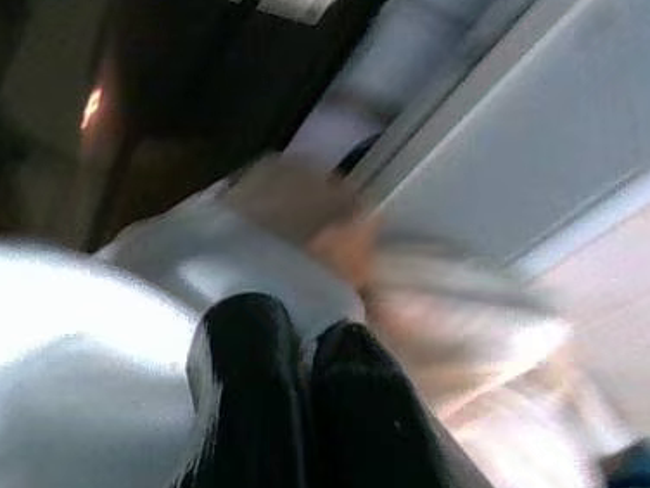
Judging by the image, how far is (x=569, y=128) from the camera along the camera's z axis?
353 mm

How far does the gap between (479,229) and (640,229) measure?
0.275 feet

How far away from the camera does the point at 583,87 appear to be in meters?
0.354

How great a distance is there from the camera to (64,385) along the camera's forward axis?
109mm

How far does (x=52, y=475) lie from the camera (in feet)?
0.325

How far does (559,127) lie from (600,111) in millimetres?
28

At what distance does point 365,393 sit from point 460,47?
16.12 inches

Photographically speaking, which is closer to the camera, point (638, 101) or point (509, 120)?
point (638, 101)

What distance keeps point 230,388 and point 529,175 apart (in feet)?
1.059

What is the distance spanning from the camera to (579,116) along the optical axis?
349 millimetres

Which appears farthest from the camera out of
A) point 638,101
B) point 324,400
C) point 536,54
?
point 536,54

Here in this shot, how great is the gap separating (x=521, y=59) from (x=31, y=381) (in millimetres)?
360

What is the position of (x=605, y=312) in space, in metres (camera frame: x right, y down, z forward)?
(0.146, 0.037, 0.386)

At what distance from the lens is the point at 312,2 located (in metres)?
0.476

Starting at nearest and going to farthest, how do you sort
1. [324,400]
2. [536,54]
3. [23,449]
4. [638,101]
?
[324,400] → [23,449] → [638,101] → [536,54]

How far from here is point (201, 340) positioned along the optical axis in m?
0.085

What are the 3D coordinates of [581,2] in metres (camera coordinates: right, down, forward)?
(0.126, -0.120, 0.377)

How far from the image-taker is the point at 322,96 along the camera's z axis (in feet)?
1.830

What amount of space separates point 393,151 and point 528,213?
16.8 centimetres

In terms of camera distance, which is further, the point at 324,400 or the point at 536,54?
the point at 536,54

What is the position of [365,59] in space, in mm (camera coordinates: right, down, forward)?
(27, -132, 524)

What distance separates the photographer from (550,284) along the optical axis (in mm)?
374
